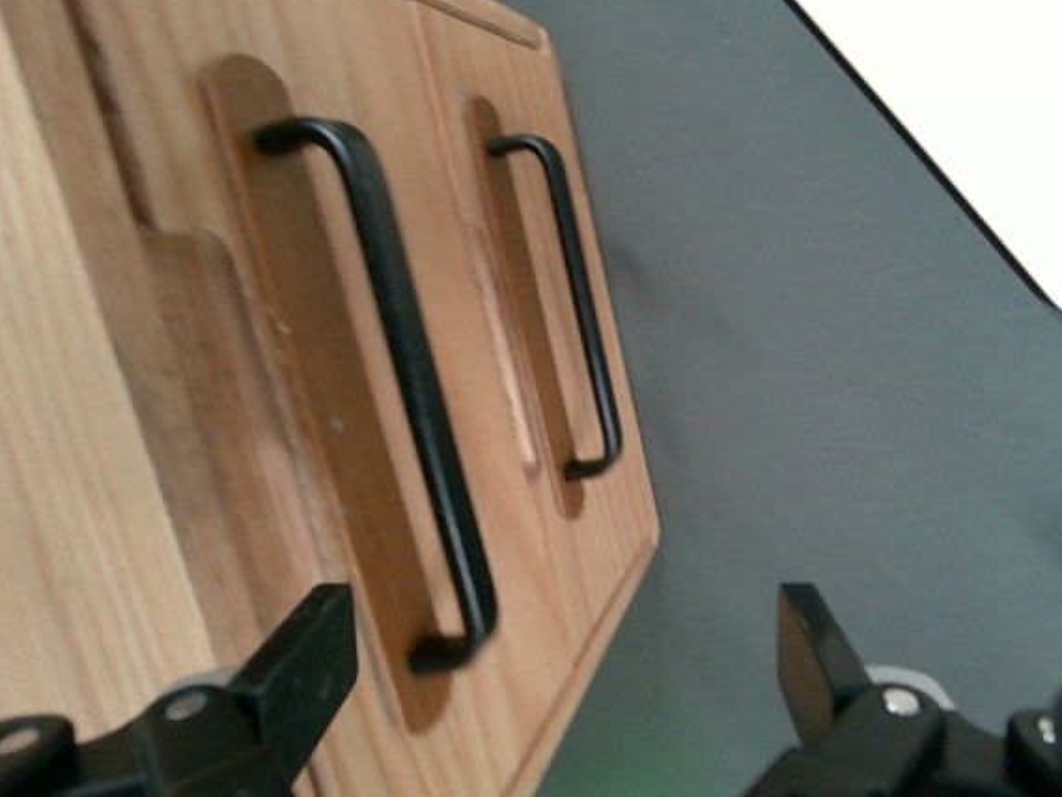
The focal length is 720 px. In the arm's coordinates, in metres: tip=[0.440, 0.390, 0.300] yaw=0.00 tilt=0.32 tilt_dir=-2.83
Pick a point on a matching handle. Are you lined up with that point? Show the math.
Matching handle: at (581, 303)
Spot straight below the gripper: (745, 322)
Gap right in the picture ≈ -0.061 m
Gap up in the picture ≈ 0.032 m
Picture right, in the arm's axes = (cos(yaw), sin(yaw)) = (cos(0.00), sin(0.00)) = (1.000, 0.000)
Picture up, in the arm's axes = (-sin(yaw), cos(yaw)) = (0.000, 1.000)
Move = gap right * picture right + gap up * picture up = -0.061 * (1.000, 0.000) + 0.032 * (0.000, 1.000) = (-0.061, 0.032) m
Goal = tip + move = (0.440, 0.390) + (-0.061, 0.032) = (0.379, 0.422) m
Distance to move = sqrt((-0.061)^2 + 0.032^2) = 0.069 m
Lined up (within 0.02 m)? 0.069 >= 0.02, so no
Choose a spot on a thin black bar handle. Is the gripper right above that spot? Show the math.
Thin black bar handle: at (409, 387)
Spot straight below the gripper: (745, 322)
Gap right in the picture ≈ -0.060 m
Gap up in the picture ≈ 0.032 m (measured parallel to the ground, though from here the point appears below the landing spot)
Picture right, in the arm's axes = (cos(yaw), sin(yaw)) = (cos(0.00), sin(0.00)) = (1.000, 0.000)
Picture up, in the arm's axes = (-sin(yaw), cos(yaw)) = (0.000, 1.000)
Move = gap right * picture right + gap up * picture up = -0.060 * (1.000, 0.000) + 0.032 * (0.000, 1.000) = (-0.060, 0.032) m
Goal = tip + move = (0.440, 0.390) + (-0.060, 0.032) = (0.380, 0.422) m
Distance to move = sqrt((-0.060)^2 + 0.032^2) = 0.068 m
Lined up (within 0.02 m)? 0.068 >= 0.02, so no
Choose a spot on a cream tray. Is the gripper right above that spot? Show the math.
Cream tray: at (1006, 88)
Spot straight below the gripper: (745, 322)
Gap right in the picture ≈ 0.134 m
Gap up in the picture ≈ 0.131 m
Picture right, in the arm's axes = (cos(yaw), sin(yaw)) = (cos(0.00), sin(0.00)) = (1.000, 0.000)
Picture up, in the arm's axes = (-sin(yaw), cos(yaw)) = (0.000, 1.000)
Move = gap right * picture right + gap up * picture up = 0.134 * (1.000, 0.000) + 0.131 * (0.000, 1.000) = (0.134, 0.131) m
Goal = tip + move = (0.440, 0.390) + (0.134, 0.131) = (0.574, 0.521) m
Distance to move = sqrt(0.134^2 + 0.131^2) = 0.187 m
Lined up (within 0.02 m)? 0.187 >= 0.02, so no
